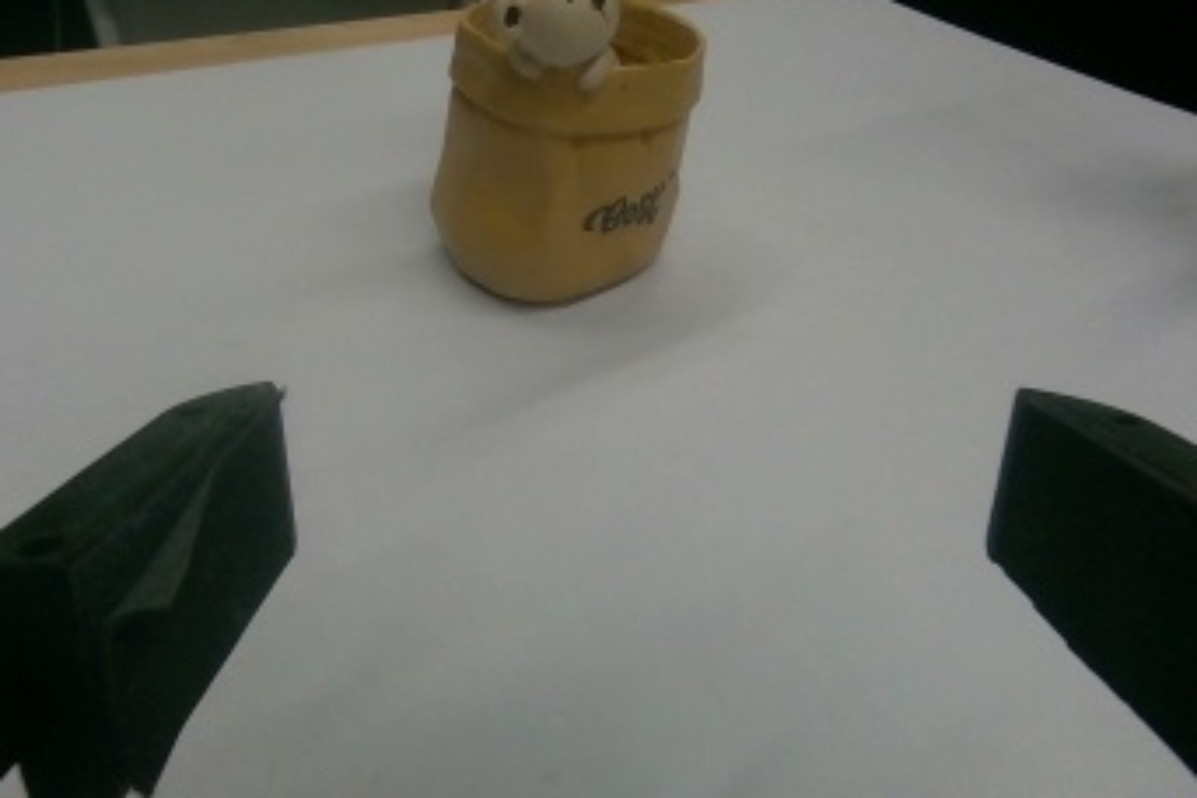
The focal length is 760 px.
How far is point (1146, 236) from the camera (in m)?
0.34
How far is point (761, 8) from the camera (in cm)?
54.6
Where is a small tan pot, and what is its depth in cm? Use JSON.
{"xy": [558, 166], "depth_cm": 21.7}
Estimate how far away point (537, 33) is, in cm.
18.8
